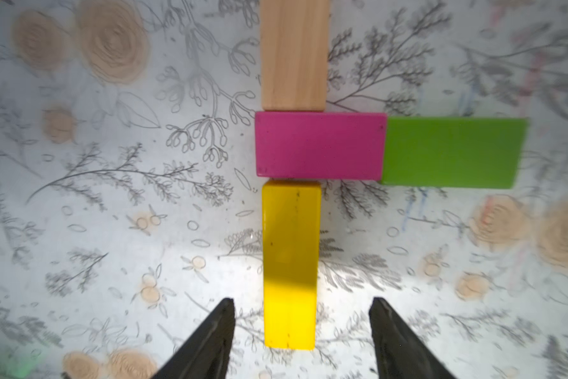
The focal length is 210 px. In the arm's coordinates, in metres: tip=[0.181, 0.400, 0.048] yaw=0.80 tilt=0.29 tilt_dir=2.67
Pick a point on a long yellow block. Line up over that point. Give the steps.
Long yellow block: pixel (291, 261)
Spot straight below the gripper: (307, 280)
Gap right in the picture ≈ -0.009 m
Gap up in the picture ≈ 0.011 m
Picture right, in the arm's axes = (cos(yaw), sin(yaw)) = (cos(0.80), sin(0.80)) = (0.697, 0.717)
Picture up, in the arm's axes = (-sin(yaw), cos(yaw)) = (-0.717, 0.697)
Move = gap right × picture right + gap up × picture up = -0.009 × (0.697, 0.717) + 0.011 × (-0.717, 0.697) = (-0.014, 0.001) m
Target = tip + move = (0.181, 0.400) + (-0.014, 0.001) = (0.167, 0.401) m
Distance to move = √((-0.014)² + 0.001²) = 0.014 m
Lined up before the move (within 0.02 m)? 0.014 < 0.02, so yes
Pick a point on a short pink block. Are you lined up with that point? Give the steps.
Short pink block: pixel (319, 145)
Spot straight below the gripper: (307, 280)
Gap right in the picture ≈ 0.005 m
Gap up in the picture ≈ 0.067 m
Picture right, in the arm's axes = (cos(yaw), sin(yaw)) = (cos(0.80), sin(0.80)) = (0.697, 0.717)
Picture up, in the arm's axes = (-sin(yaw), cos(yaw)) = (-0.717, 0.697)
Move = gap right × picture right + gap up × picture up = 0.005 × (0.697, 0.717) + 0.067 × (-0.717, 0.697) = (-0.045, 0.050) m
Target = tip + move = (0.181, 0.400) + (-0.045, 0.050) = (0.136, 0.450) m
Distance to move = √((-0.045)² + 0.050²) = 0.067 m
Lined up (within 0.02 m)? 0.067 ≥ 0.02, so no
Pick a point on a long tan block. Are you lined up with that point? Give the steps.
Long tan block: pixel (294, 52)
Spot straight below the gripper: (307, 280)
Gap right in the picture ≈ -0.008 m
Gap up in the picture ≈ 0.104 m
Picture right, in the arm's axes = (cos(yaw), sin(yaw)) = (cos(0.80), sin(0.80)) = (0.697, 0.717)
Picture up, in the arm's axes = (-sin(yaw), cos(yaw)) = (-0.717, 0.697)
Move = gap right × picture right + gap up × picture up = -0.008 × (0.697, 0.717) + 0.104 × (-0.717, 0.697) = (-0.080, 0.067) m
Target = tip + move = (0.181, 0.400) + (-0.080, 0.067) = (0.101, 0.467) m
Distance to move = √((-0.080)² + 0.067²) = 0.104 m
Lined up (within 0.02 m)? 0.104 ≥ 0.02, so no
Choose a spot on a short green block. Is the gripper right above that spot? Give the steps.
Short green block: pixel (453, 151)
Spot straight below the gripper: (307, 280)
Gap right in the picture ≈ 0.065 m
Gap up in the picture ≈ 0.065 m
Picture right, in the arm's axes = (cos(yaw), sin(yaw)) = (cos(0.80), sin(0.80)) = (0.697, 0.717)
Picture up, in the arm's axes = (-sin(yaw), cos(yaw)) = (-0.717, 0.697)
Move = gap right × picture right + gap up × picture up = 0.065 × (0.697, 0.717) + 0.065 × (-0.717, 0.697) = (-0.001, 0.092) m
Target = tip + move = (0.181, 0.400) + (-0.001, 0.092) = (0.180, 0.492) m
Distance to move = √((-0.001)² + 0.092²) = 0.092 m
Lined up (within 0.02 m)? 0.092 ≥ 0.02, so no
